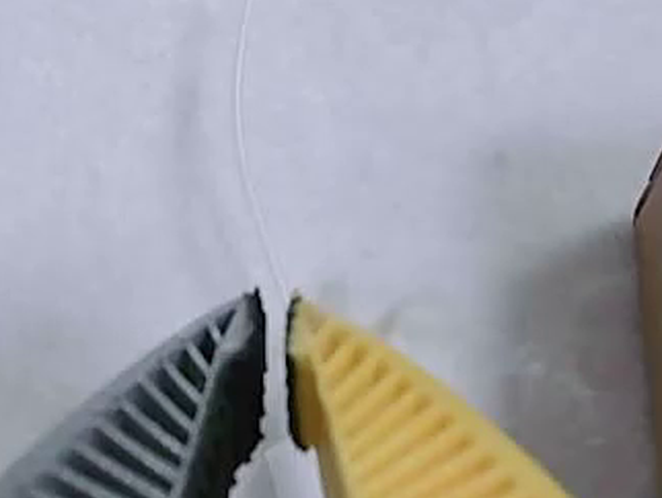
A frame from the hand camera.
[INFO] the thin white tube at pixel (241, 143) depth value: 0.22 metres
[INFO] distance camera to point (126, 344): 0.20 metres
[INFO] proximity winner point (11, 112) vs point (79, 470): point (79, 470)
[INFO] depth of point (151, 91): 0.22 metres
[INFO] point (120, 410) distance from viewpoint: 0.11 metres
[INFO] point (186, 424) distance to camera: 0.10 metres
